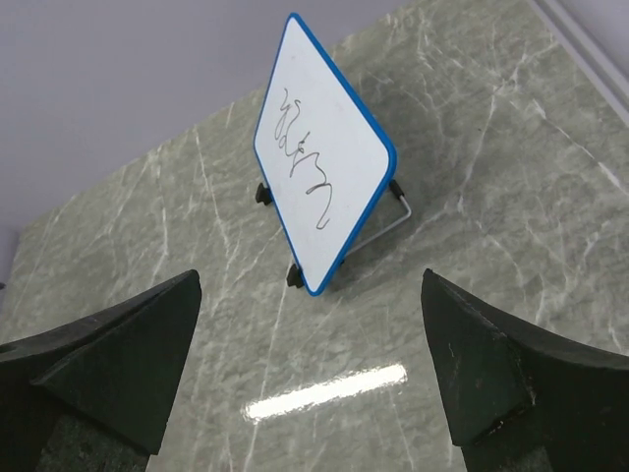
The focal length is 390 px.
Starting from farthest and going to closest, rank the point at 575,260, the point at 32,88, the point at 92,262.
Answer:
1. the point at 92,262
2. the point at 32,88
3. the point at 575,260

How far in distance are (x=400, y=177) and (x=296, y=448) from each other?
1.106ft

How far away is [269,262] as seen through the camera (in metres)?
0.532

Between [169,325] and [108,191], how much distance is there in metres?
0.788

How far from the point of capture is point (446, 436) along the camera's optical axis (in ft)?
1.170

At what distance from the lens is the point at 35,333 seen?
2.341ft

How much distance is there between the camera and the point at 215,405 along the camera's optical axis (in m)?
0.480

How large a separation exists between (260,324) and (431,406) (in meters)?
0.228

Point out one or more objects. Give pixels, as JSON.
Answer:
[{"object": "wire stand", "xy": [381, 232]}]

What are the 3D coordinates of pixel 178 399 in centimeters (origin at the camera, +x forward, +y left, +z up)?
(50.8, 19.1, -21.9)

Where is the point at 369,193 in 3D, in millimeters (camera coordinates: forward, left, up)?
(346, -42, 36)

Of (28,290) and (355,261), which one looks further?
(28,290)

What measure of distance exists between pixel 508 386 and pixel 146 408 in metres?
0.092

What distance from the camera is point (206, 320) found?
1.775ft

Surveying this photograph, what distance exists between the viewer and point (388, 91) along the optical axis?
55.6cm

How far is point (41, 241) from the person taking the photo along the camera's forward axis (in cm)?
84.0

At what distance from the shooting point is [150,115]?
0.721m

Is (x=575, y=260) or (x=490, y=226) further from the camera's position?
(x=490, y=226)
